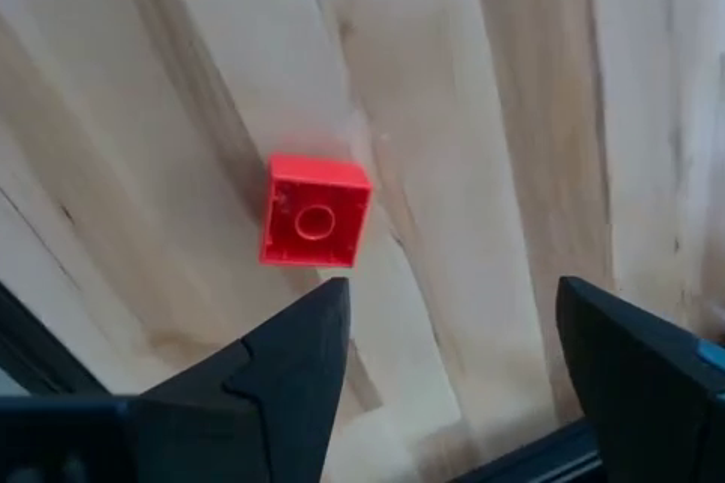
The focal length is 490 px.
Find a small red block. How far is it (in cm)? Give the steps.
Location: (321, 188)
Endpoints: (311, 265), (322, 160)
Apparent size = √((322 − 311)² + (265 − 160)²) = 106 px
Physical size ≈ 3.5 cm
Depth = focal length × physical size ÷ apparent size = 490 × 3.5 ÷ 106 = 16.2 cm
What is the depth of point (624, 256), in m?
0.243
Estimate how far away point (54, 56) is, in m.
0.135
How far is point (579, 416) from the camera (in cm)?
30.0
